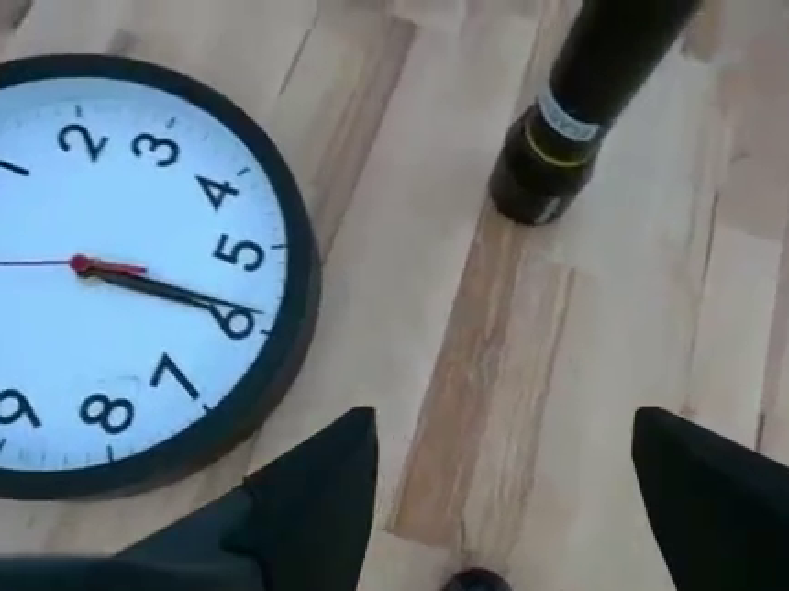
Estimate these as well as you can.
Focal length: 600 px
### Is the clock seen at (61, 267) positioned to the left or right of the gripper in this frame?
left

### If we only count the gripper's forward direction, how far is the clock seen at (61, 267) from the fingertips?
171 millimetres

